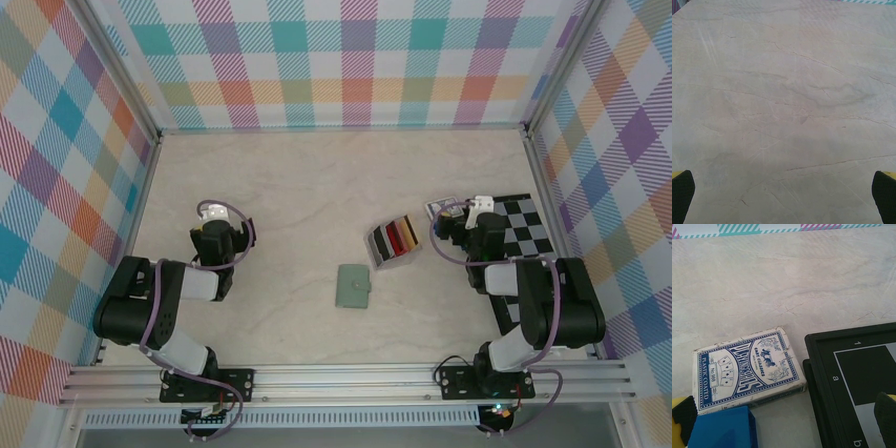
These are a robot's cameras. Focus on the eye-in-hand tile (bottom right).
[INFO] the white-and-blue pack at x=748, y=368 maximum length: 9 centimetres
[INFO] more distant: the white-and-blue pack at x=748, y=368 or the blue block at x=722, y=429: the white-and-blue pack
